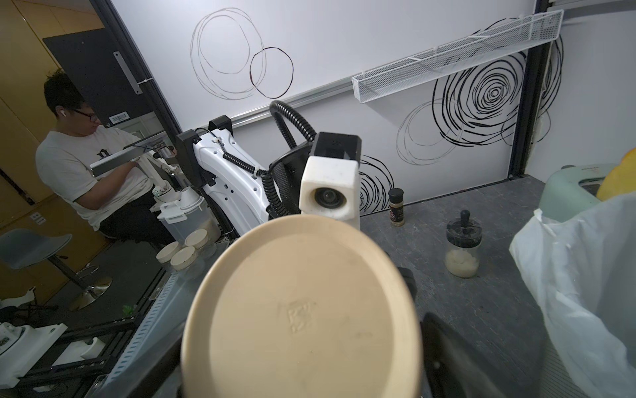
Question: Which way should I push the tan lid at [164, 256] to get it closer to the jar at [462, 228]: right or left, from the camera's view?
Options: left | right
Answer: right

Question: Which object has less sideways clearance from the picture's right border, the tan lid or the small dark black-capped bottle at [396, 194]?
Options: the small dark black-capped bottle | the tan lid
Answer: the small dark black-capped bottle

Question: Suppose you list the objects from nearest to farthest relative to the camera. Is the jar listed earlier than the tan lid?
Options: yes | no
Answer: yes

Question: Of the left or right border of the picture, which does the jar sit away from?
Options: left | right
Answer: left

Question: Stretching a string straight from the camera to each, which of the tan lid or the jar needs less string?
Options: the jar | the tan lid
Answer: the jar

